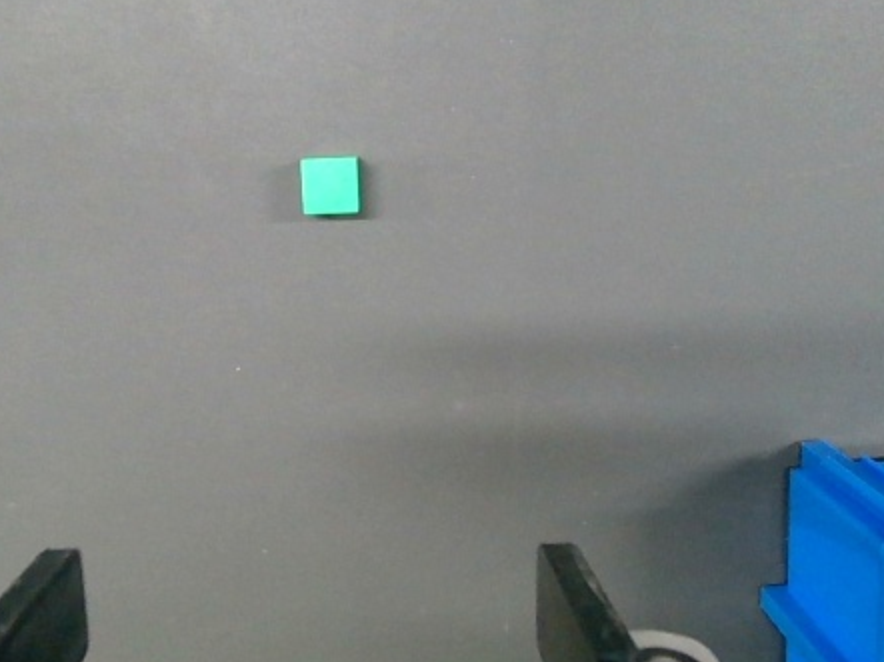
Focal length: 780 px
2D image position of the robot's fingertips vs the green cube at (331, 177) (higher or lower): lower
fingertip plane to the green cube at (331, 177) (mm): 339
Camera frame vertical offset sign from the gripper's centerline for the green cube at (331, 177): up
